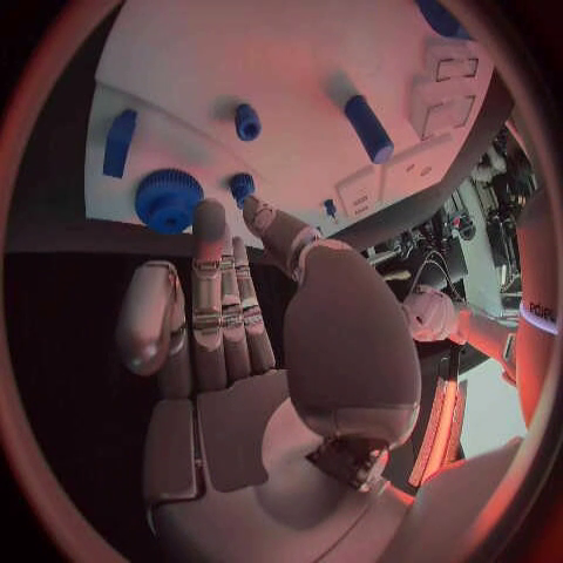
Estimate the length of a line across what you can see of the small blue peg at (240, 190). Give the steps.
True span ≈ 2.0 cm
Edge pixels: (231, 194), (253, 185)
Span in pixels = √((253 − 231)² + (194 − 185)²) = 24 px
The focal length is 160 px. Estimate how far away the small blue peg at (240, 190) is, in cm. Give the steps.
Distance from the camera = focal length × true span ÷ span in pixels = 160 × 2.0 ÷ 24 = 13.3 cm
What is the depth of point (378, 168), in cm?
15.2
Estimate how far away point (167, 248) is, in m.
0.190
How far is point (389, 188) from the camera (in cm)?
19.7
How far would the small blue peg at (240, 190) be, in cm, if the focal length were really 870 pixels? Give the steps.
Distance from the camera = focal length × true span ÷ span in pixels = 870 × 2.0 ÷ 24 = 72.5 cm
